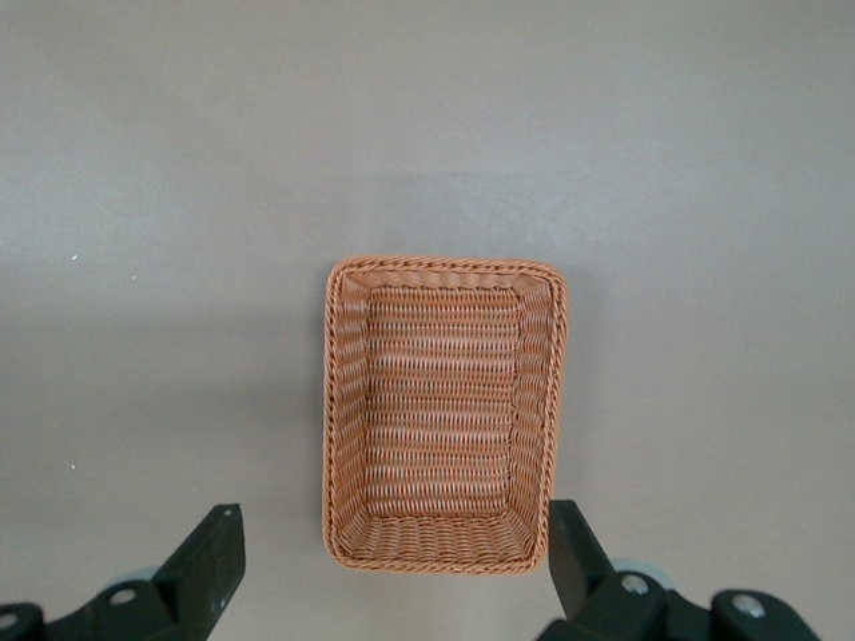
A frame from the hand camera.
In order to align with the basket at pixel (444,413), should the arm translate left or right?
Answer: right
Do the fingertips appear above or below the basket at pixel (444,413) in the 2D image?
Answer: below
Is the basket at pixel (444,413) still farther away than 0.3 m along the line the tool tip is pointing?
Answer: yes
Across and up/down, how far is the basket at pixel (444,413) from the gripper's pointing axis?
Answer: right 0.030 m, then down 0.093 m
